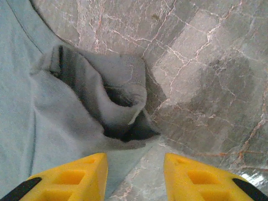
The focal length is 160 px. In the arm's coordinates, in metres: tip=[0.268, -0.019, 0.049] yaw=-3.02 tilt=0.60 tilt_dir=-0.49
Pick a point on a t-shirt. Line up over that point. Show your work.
T-shirt: at (96, 96)
Where the gripper would land: (155, 143)
Offset right in the picture ≈ -0.043 m
Offset up in the picture ≈ 0.033 m
Picture right, in the arm's axes = (cos(yaw), sin(yaw)) = (cos(-3.02), sin(-3.02)) = (-0.993, -0.121)
Picture up, in the arm's axes = (-sin(yaw), cos(yaw)) = (0.121, -0.993)
Move = offset right × picture right + offset up × picture up = -0.043 × (-0.993, -0.121) + 0.033 × (0.121, -0.993) = (0.047, -0.028) m
Goal = tip + move = (0.268, -0.019) + (0.047, -0.028) = (0.315, -0.047) m
Distance to move = √(0.047² + (-0.028)²) = 0.055 m
Lined up already (within 0.02 m)? 0.055 ≥ 0.02, so no
